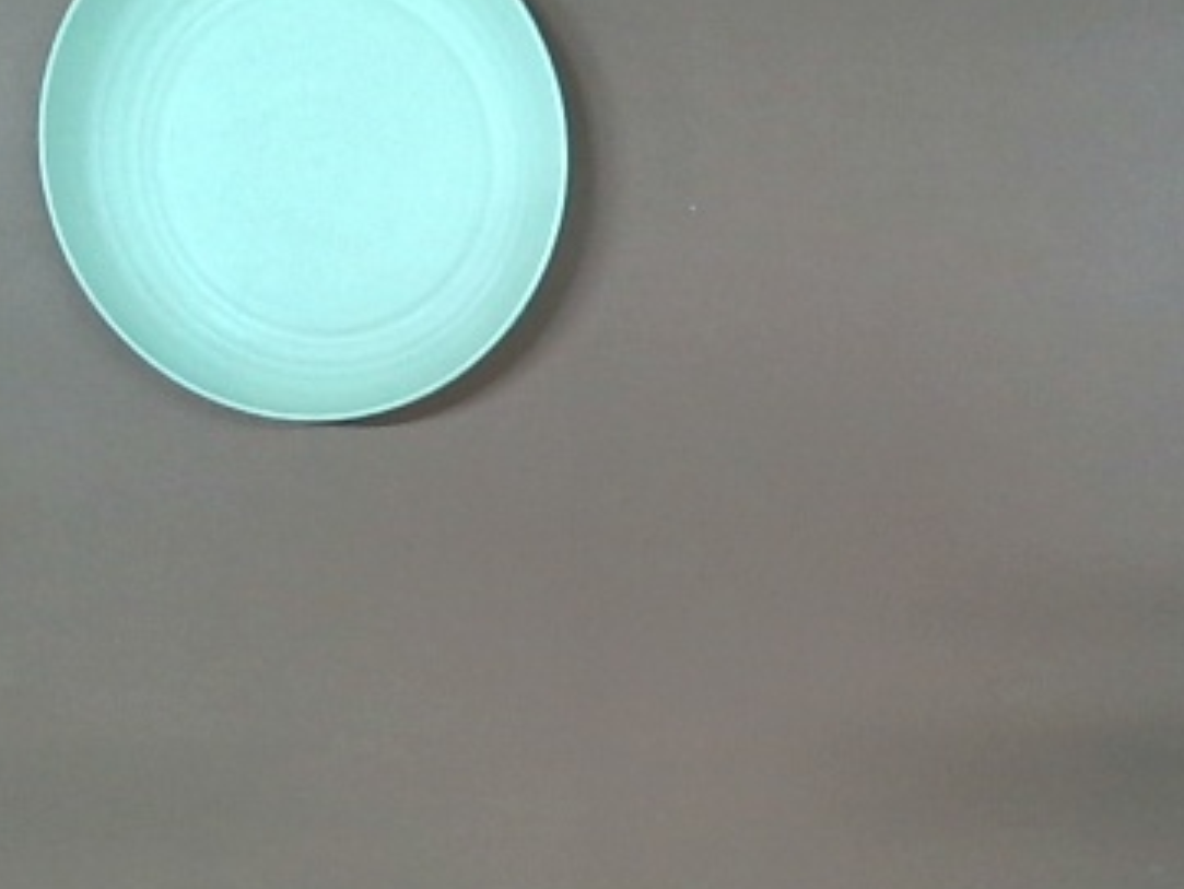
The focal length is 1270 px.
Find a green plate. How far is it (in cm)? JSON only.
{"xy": [306, 103], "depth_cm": 55.4}
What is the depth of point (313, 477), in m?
0.584
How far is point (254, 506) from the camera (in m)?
0.587
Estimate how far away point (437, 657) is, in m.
0.596
